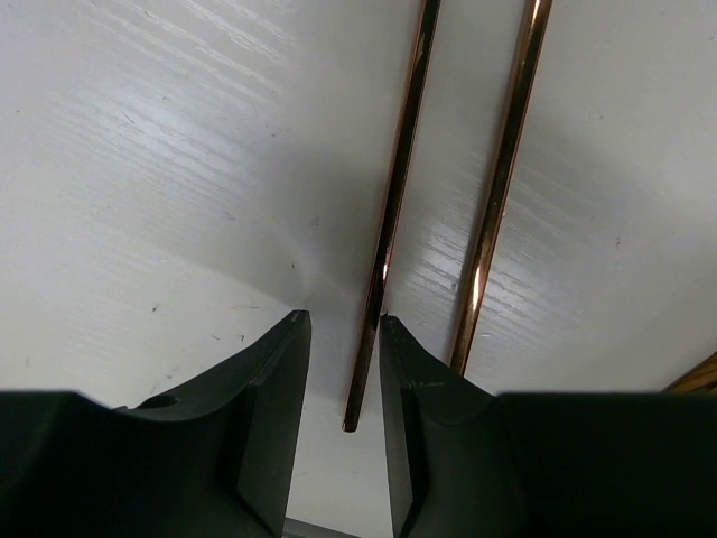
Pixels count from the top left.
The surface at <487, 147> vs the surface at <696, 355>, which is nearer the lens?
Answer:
I'd say the surface at <487, 147>.
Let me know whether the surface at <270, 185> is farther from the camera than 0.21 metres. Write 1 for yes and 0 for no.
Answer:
0
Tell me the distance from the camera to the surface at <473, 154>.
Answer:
It's roughly 0.123 metres from the lens.
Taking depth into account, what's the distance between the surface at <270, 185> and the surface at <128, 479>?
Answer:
0.097 metres or so.
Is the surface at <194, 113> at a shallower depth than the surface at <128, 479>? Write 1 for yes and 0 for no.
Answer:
0
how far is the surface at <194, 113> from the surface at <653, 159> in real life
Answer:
Straight line: 0.128 metres.
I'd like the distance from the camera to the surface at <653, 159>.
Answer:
I'd estimate 0.123 metres.
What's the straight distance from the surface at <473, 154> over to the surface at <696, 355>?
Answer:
It's about 0.124 metres.
